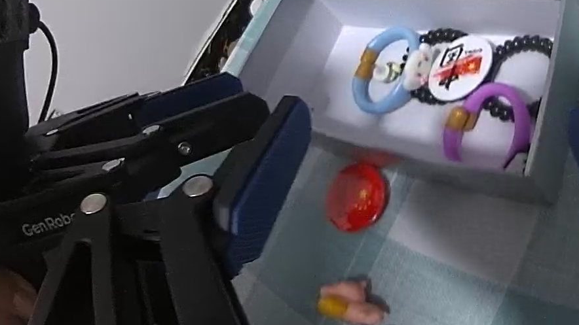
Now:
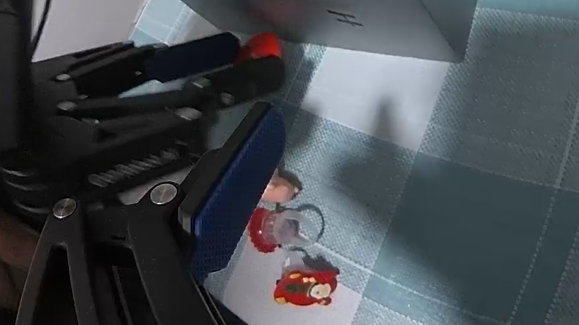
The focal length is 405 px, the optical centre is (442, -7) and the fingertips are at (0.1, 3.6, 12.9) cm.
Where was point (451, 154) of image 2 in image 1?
[539, 291]
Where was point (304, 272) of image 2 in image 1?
out of view
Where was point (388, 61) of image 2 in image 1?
[478, 198]
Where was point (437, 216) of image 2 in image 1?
out of view
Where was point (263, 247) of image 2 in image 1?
out of view
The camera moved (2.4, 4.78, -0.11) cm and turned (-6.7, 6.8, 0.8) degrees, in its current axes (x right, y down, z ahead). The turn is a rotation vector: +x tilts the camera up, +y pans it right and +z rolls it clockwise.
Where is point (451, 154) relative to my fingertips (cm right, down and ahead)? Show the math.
Same point in image 1: (539, 291)
Lens distortion: too large to triangulate
Estimated depth: about 16.1 cm
Right of the camera: about 0.4 cm
Down from the camera: about 6.8 cm
From the fingertips = (right, down, depth) - fingertips = (0.4, 6.8, 16.1) - (0.1, 3.6, 12.9) = (0.3, 3.2, 3.2) cm
If I closed now, would that point be between the fingertips? no
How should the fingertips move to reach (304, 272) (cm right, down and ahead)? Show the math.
Same point in image 1: out of view, so can't triangulate
Estimated depth: about 13.1 cm
Right of the camera: about -5.7 cm
Down from the camera: about 11.6 cm
From the fingertips = (right, down, depth) - fingertips = (-5.7, 11.6, 13.1) - (0.1, 3.6, 12.9) = (-5.8, 8.0, 0.2) cm
If I closed now, would that point be between the fingertips? no
